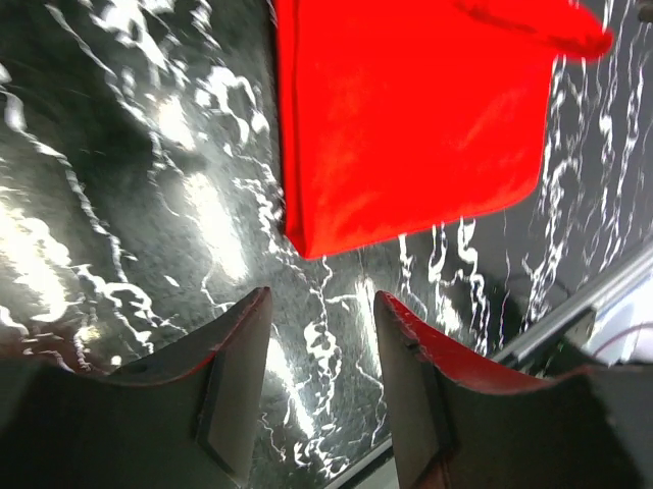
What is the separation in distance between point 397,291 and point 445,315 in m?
0.084

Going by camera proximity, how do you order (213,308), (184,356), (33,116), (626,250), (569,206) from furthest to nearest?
(626,250) > (569,206) > (213,308) > (33,116) > (184,356)

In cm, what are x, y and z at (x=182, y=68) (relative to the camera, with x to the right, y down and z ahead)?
(-7.4, -9.1, 20.0)

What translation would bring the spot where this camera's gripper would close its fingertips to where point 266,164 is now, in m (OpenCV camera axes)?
(-0.036, -0.071, 0.094)

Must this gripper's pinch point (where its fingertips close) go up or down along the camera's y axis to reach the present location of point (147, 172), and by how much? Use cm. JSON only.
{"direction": "up", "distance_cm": 5.9}

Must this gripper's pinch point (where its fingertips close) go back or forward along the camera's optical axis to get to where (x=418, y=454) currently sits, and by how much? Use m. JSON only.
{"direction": "back", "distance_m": 0.067}

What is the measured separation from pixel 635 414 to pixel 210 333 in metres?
0.085

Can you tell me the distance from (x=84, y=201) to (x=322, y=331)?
194 millimetres

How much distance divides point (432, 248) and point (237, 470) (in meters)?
0.285

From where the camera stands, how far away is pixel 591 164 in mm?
446

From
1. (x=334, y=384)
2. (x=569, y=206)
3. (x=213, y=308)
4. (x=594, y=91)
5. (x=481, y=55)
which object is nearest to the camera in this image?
(x=213, y=308)

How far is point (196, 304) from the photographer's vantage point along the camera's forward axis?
254 millimetres

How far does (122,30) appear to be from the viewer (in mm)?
182

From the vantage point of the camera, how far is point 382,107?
0.262m

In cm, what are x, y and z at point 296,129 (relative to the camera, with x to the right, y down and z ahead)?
(-1.9, -7.1, 23.7)

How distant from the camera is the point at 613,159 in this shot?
18.45 inches

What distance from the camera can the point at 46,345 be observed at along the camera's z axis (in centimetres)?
21.6

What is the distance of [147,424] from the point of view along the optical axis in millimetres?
52

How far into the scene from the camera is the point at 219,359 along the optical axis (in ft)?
0.272

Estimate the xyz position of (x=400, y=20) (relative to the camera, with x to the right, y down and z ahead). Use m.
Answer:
(0.045, -0.141, 0.245)

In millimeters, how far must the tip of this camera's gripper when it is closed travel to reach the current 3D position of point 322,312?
168

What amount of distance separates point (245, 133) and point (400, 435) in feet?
0.603

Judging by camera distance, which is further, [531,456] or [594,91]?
[594,91]

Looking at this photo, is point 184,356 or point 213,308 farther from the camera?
point 213,308

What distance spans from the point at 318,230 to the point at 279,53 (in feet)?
0.354

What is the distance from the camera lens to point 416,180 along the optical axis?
0.295 meters

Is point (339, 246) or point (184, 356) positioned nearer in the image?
point (184, 356)
